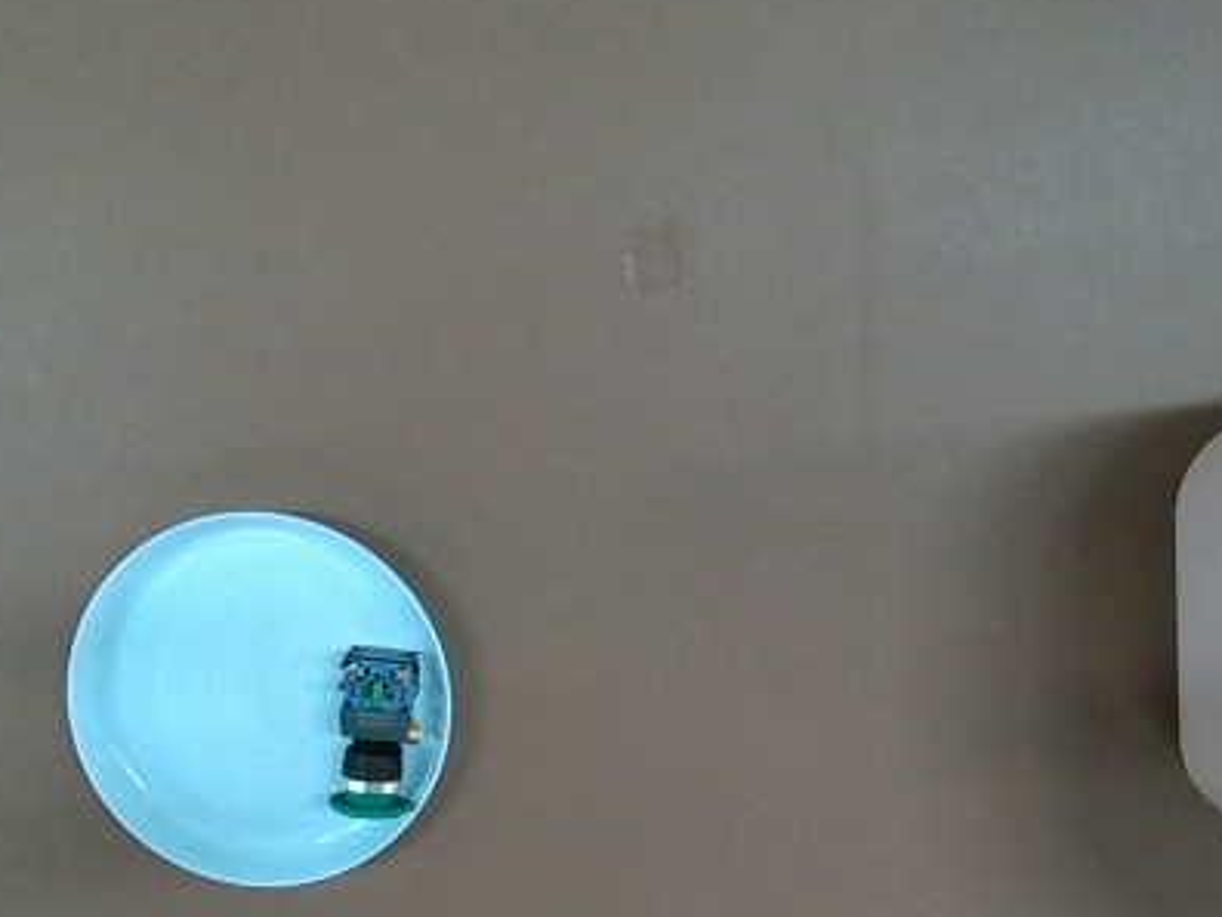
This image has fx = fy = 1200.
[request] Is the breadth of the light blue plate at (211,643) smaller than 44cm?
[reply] yep
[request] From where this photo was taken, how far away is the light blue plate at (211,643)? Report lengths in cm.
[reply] 57.6cm
